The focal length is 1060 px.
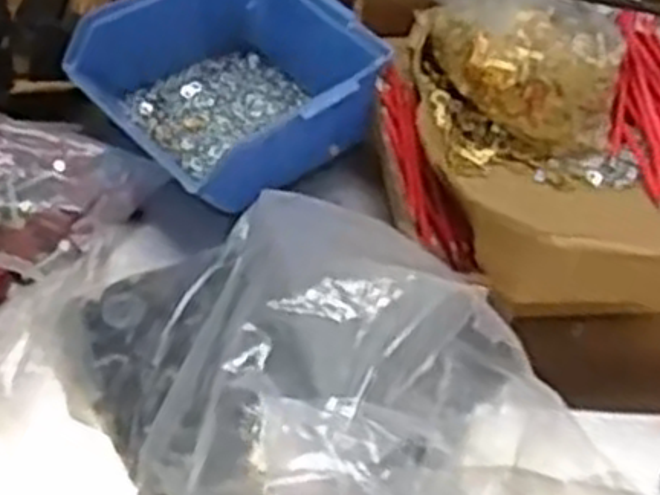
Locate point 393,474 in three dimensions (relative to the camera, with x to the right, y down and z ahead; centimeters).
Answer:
(1.7, 6.3, 30.6)

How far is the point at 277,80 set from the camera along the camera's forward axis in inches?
24.20

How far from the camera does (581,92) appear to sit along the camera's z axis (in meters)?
0.58

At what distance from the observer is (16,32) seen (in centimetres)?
58.2

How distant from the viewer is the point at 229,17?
0.61 m

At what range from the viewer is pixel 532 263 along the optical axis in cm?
47.0

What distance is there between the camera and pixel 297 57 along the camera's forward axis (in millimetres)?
603

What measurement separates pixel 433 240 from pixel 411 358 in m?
0.20

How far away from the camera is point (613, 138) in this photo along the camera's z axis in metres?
0.60

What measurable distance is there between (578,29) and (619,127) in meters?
0.06

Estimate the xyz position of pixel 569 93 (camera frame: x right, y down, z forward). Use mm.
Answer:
(126, -83, 573)

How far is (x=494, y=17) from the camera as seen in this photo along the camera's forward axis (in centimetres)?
58.2

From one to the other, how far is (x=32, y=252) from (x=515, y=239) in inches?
9.11

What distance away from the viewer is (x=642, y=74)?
0.61 meters

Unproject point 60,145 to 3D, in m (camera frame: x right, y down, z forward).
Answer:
(-0.140, -0.053, 0.535)
